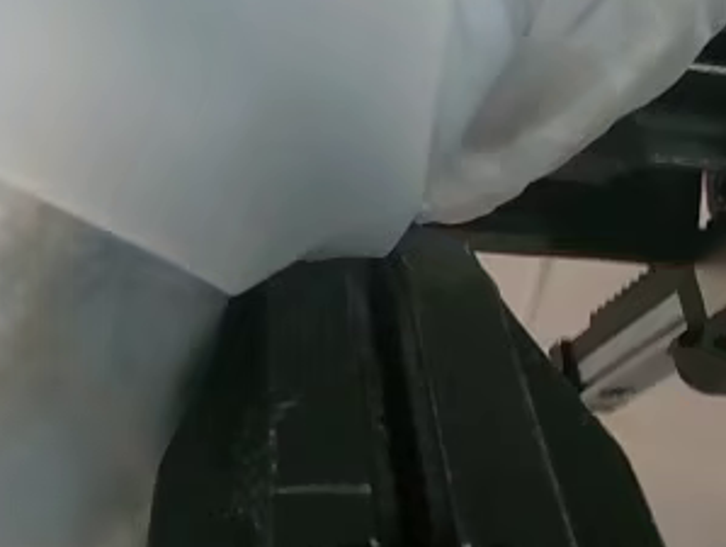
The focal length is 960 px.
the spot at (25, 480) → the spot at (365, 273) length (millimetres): 30
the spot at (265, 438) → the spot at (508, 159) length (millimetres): 44
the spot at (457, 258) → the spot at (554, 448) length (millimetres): 15
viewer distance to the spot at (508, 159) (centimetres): 9.5
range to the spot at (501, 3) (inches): 3.3
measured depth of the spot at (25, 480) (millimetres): 71
